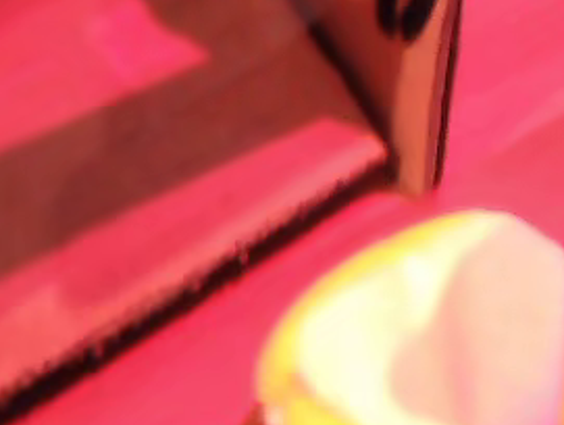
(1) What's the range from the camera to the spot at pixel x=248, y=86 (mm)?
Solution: Close to 174 mm.
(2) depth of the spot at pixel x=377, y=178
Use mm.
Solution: It's roughly 167 mm from the lens.
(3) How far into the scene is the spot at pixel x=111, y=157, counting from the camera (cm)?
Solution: 16.5 cm, roughly.
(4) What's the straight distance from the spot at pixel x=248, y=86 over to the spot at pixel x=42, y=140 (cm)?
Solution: Around 3.7 cm.
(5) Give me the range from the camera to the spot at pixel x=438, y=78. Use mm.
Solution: 145 mm from the camera.
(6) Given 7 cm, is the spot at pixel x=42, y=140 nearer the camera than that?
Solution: No.
